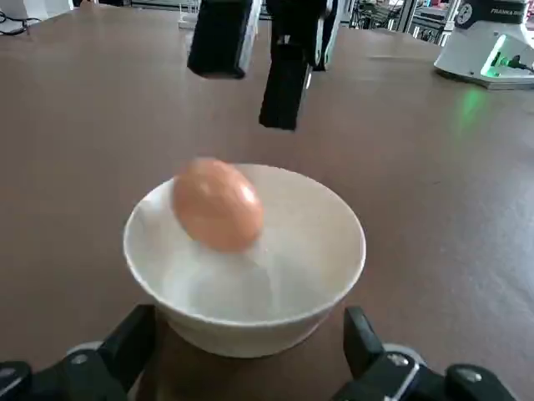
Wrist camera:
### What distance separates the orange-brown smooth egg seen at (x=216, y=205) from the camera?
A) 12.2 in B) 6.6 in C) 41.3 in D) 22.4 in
B

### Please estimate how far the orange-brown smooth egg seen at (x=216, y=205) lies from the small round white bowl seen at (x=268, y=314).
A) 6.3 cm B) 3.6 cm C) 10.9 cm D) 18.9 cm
A

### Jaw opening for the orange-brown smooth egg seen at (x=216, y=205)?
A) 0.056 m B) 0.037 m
A

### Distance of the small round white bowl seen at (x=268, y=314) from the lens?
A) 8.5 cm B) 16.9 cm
B

